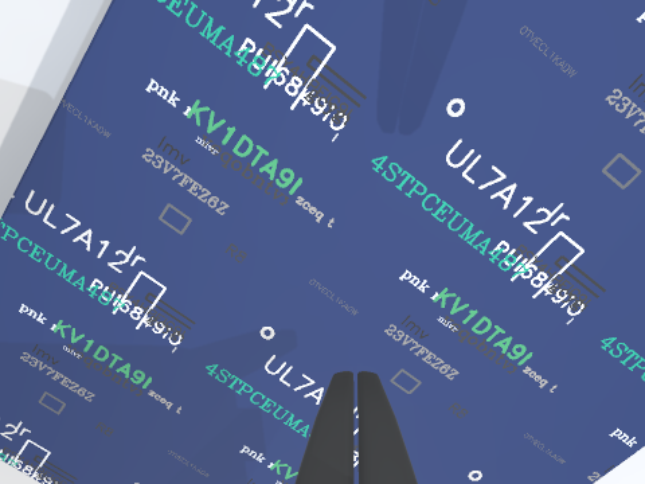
[INFO] distance camera to pixel (316, 284) (millimeters): 126
[INFO] Euclidean distance the book at (376, 235) to pixel (423, 249) (millimeters): 12
[INFO] range to the book at (376, 235) (millimeters): 120
[INFO] depth of pixel (548, 313) (millimeters): 122
[INFO] pixel (316, 284) to pixel (360, 200) dist (millimeters): 24
[INFO] depth to pixel (570, 221) (millimeters): 113
[INFO] distance camera to pixel (367, 113) (millimeters): 110
[INFO] estimated depth of pixel (360, 200) (millimeters): 117
